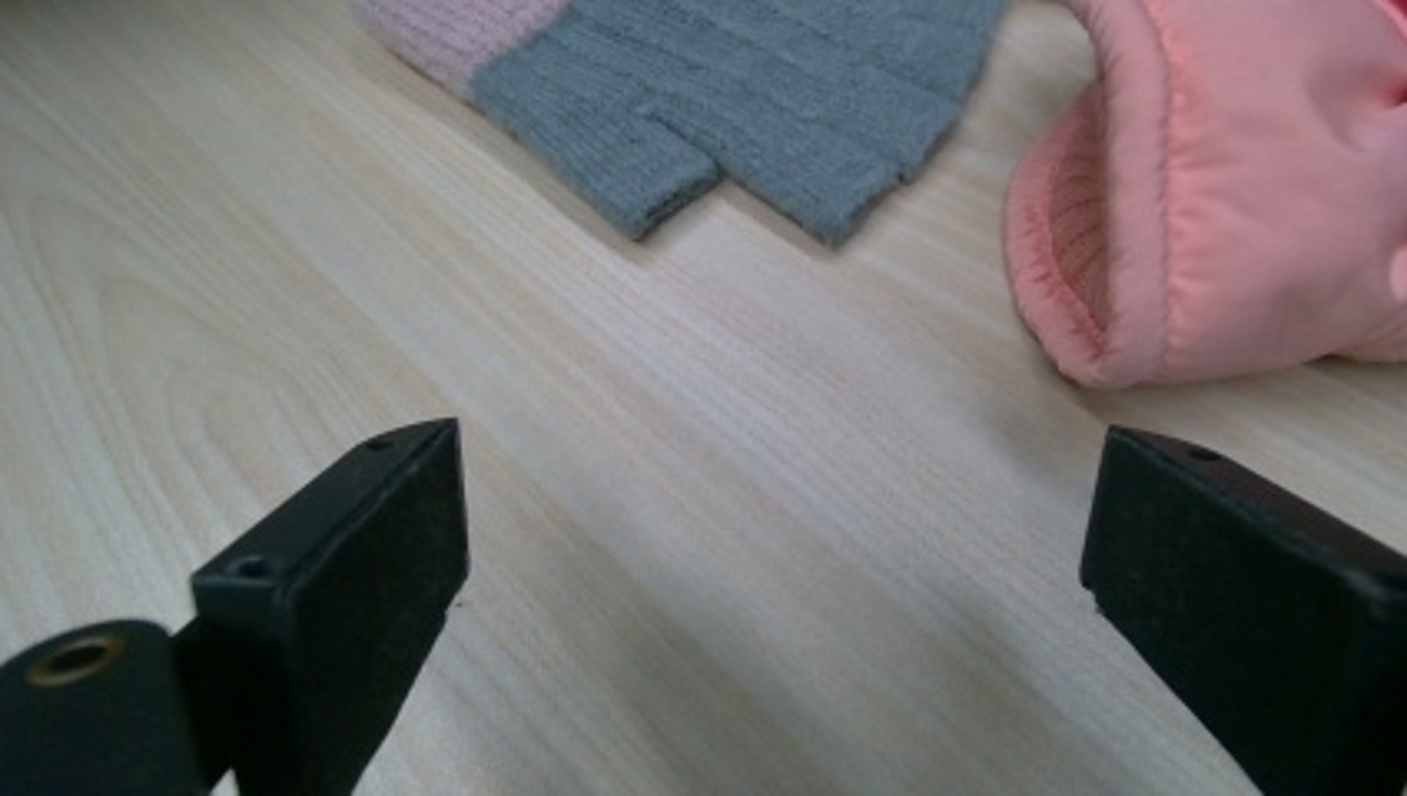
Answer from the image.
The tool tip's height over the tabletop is 0.022 m.
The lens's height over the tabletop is 0.125 m.
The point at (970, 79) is 0.000 m above the tabletop.
